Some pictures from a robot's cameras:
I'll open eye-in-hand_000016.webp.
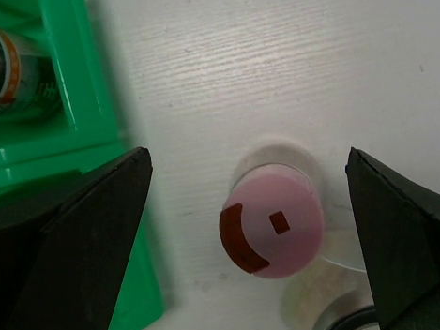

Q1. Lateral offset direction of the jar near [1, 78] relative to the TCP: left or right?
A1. For the jar near [1, 78], it's left.

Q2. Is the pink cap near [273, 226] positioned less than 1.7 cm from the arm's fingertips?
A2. No.

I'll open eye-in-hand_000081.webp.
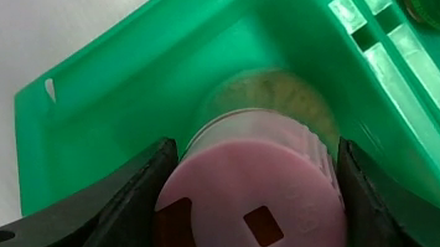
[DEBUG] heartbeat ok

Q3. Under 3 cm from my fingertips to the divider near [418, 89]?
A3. No.

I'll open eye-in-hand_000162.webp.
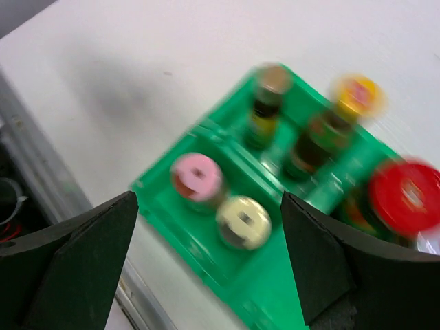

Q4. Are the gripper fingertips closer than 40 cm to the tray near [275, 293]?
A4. Yes.

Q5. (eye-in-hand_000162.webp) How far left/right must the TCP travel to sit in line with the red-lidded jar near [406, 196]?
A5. Roughly 15.8 cm to the right.

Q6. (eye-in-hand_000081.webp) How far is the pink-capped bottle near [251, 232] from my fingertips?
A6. The pink-capped bottle near [251, 232] is 4.3 cm away.

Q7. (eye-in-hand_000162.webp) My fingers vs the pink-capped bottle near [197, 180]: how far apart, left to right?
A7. That's 1.7 cm to the left.

